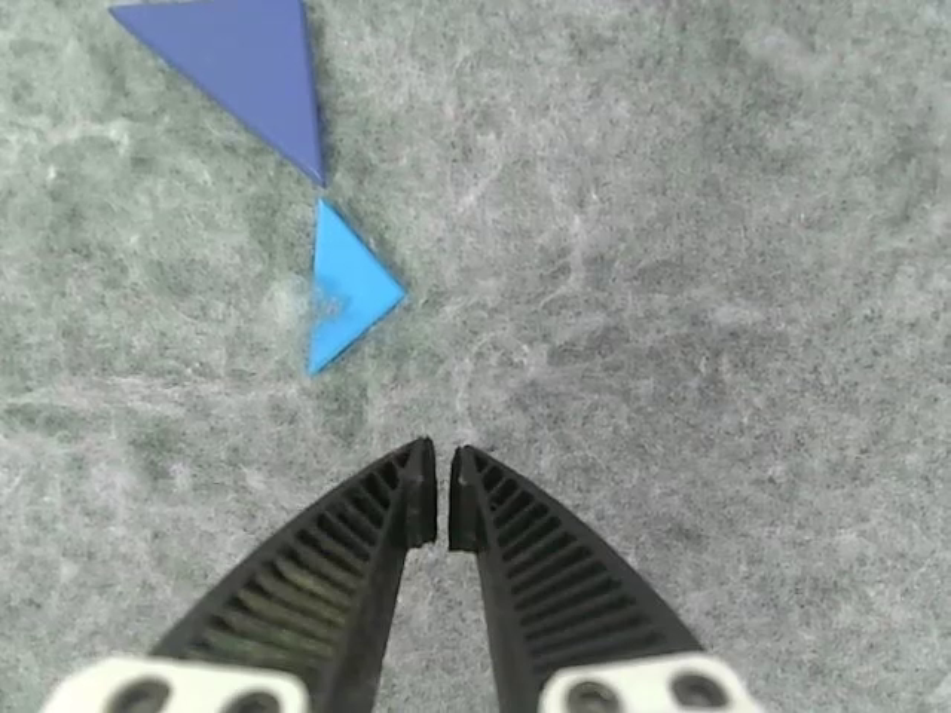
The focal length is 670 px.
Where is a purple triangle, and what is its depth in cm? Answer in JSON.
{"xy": [245, 61], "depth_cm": 17.5}
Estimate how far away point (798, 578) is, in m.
0.205
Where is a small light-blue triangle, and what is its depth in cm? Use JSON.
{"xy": [345, 297], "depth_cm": 18.2}
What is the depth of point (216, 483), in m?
0.186
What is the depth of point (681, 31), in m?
0.194
